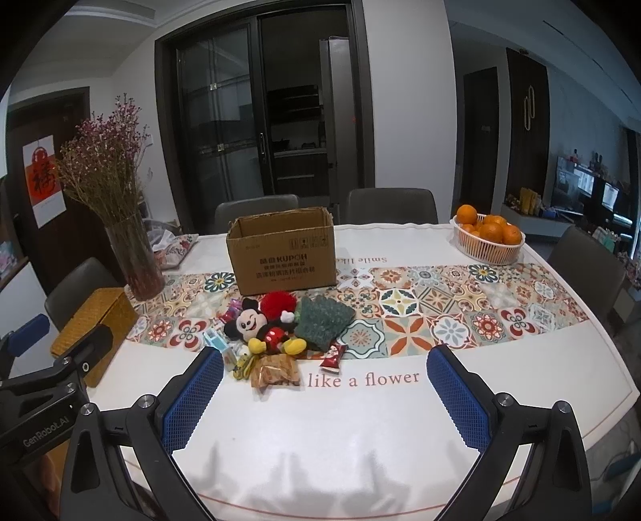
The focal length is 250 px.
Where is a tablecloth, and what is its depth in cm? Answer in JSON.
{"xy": [363, 405], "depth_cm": 33.6}
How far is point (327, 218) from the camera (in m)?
0.598
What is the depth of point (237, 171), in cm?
169.6
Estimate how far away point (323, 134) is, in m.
3.401
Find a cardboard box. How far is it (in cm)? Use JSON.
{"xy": [281, 251], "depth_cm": 52.3}
